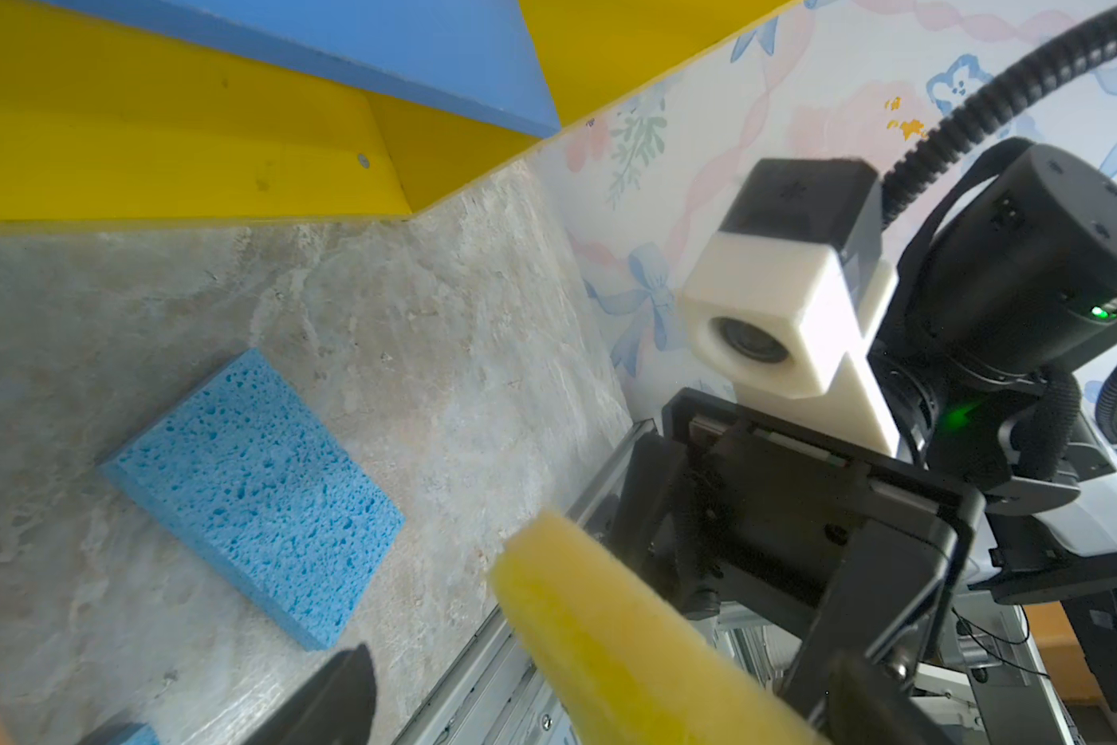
**Question:** Would the centre of the photo get closer to the blue sponge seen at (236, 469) if the blue sponge were nudged slightly rightward? Answer in JSON.
**Answer:** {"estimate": "yes"}

**Question:** To tow the blue sponge further from the centre of the photo, which side of it should the rope be tied to, left or right? Answer in JSON.
**Answer:** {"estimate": "left"}

